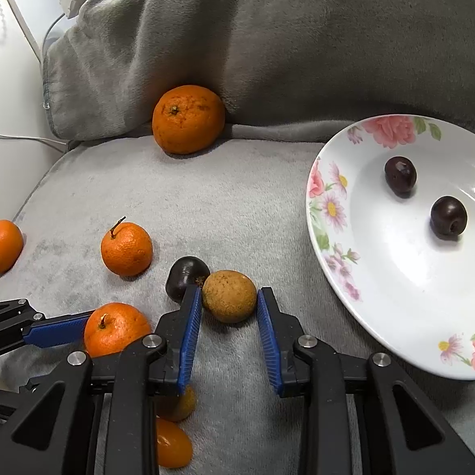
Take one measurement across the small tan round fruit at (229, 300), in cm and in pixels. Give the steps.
Actual size ≈ 2.6 cm
Edges: (229, 270), (229, 323)
Apparent size = 323 - 270 = 53 px
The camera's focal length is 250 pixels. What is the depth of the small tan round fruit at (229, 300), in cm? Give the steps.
Depth = focal length × actual size / apparent size = 250 × 2.6 / 53 = 12.3 cm
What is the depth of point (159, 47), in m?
0.175
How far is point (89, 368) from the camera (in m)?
0.062
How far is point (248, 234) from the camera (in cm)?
15.7
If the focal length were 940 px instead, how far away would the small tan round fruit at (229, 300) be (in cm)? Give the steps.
Depth = focal length × actual size / apparent size = 940 × 2.6 / 53 = 46.1 cm
